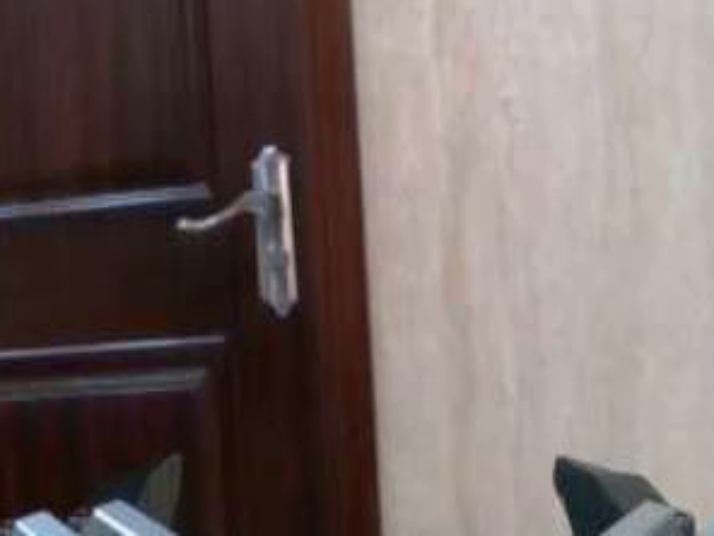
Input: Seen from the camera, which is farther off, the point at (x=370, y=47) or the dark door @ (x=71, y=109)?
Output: It would be the dark door @ (x=71, y=109).
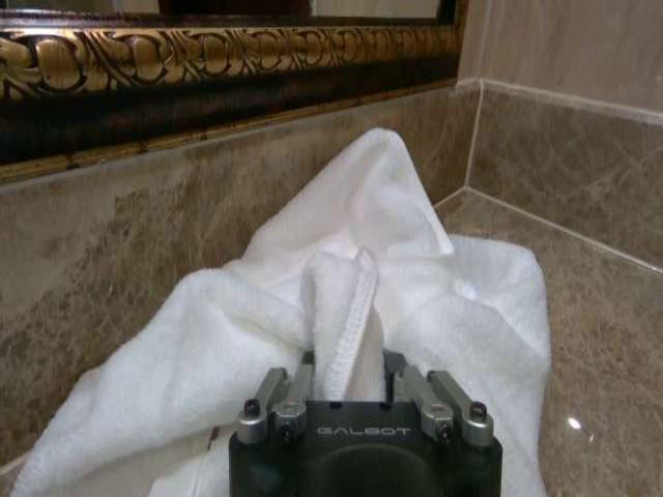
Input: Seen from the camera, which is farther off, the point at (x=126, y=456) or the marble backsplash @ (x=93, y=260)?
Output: It would be the marble backsplash @ (x=93, y=260).
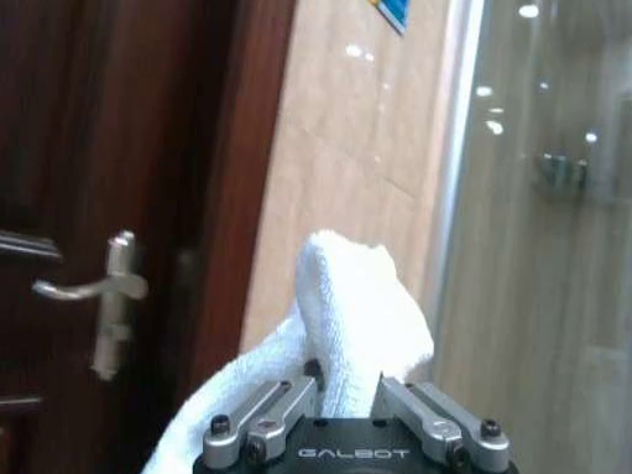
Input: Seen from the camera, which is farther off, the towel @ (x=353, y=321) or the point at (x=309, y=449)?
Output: It would be the towel @ (x=353, y=321).
